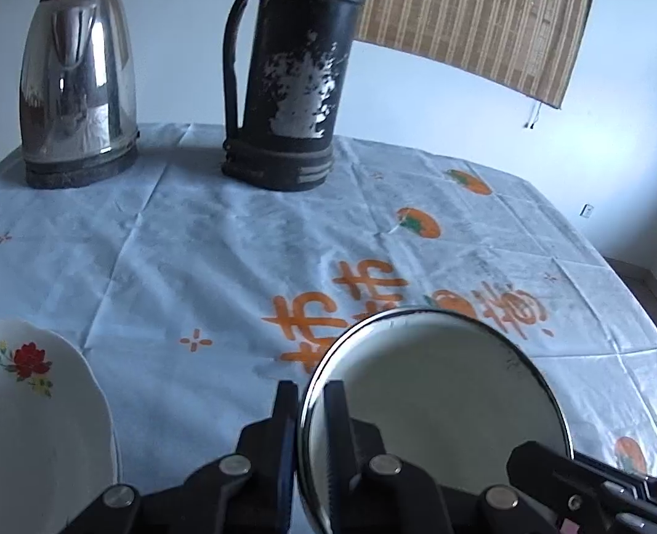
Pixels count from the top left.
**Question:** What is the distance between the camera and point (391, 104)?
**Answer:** 1.7 meters.

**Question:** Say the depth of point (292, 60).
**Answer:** 0.3 meters.

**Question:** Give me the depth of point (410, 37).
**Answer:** 1.5 meters.

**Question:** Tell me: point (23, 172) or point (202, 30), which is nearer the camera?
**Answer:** Point (23, 172).

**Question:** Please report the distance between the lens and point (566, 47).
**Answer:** 1.4 meters.

